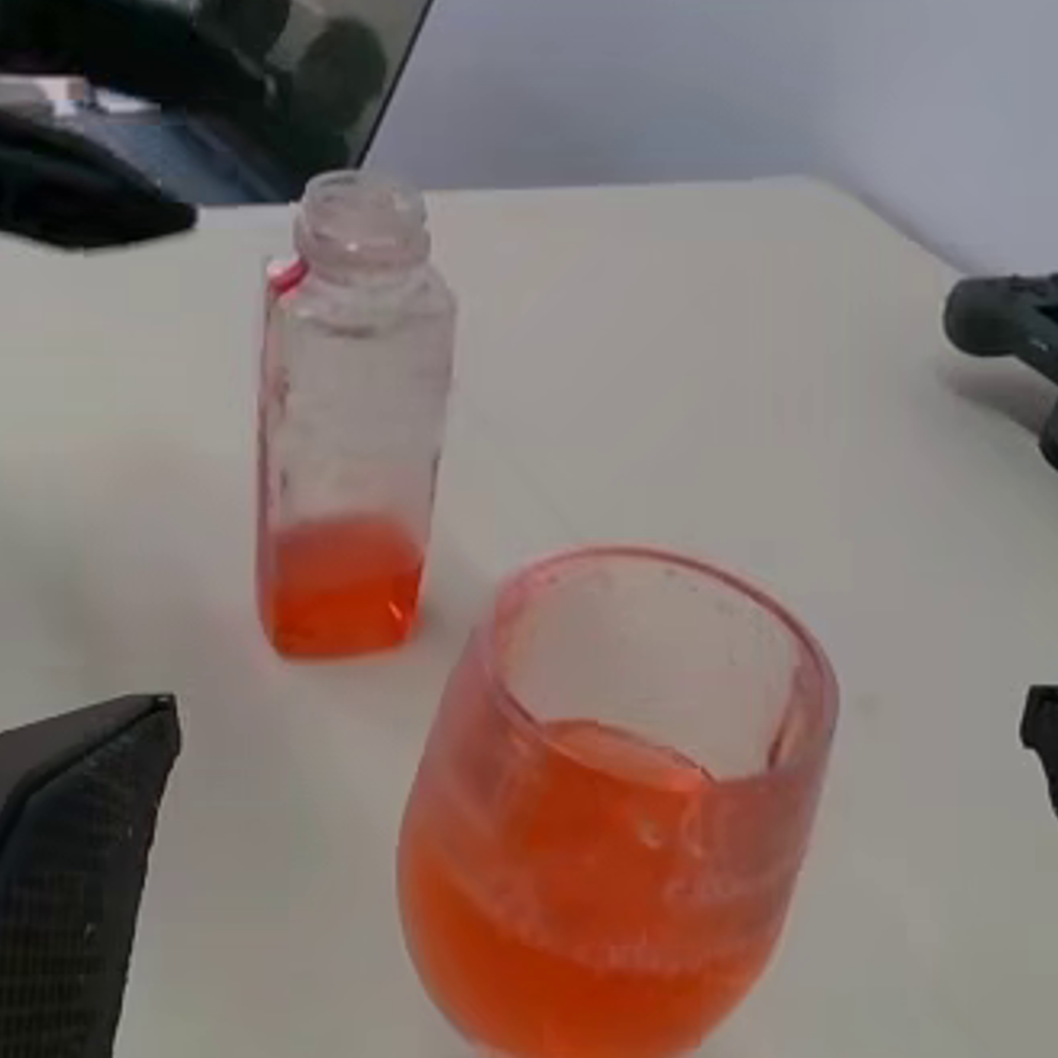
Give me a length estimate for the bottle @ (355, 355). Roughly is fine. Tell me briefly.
Roughly 16 cm.
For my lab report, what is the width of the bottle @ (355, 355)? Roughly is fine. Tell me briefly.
That'd be about 6 cm.
